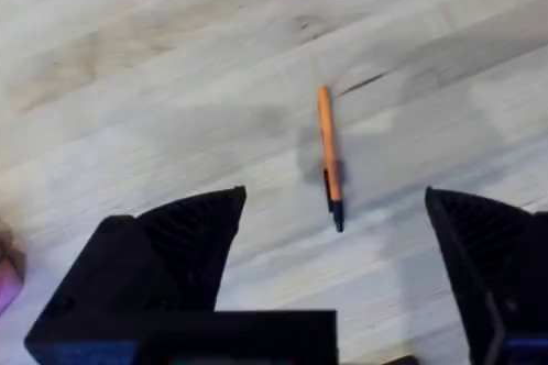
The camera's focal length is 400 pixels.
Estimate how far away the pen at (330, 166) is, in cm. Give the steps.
Actual span ≈ 14.4 cm
Endpoints: (321, 86), (338, 231)
Span in pixels = √((338 - 321)² + (231 - 86)²) = 146 px
Depth = focal length × actual span / span in pixels = 400 × 14.4 / 146 = 39.5 cm
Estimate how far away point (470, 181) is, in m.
0.40
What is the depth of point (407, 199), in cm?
40.5
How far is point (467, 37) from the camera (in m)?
0.39
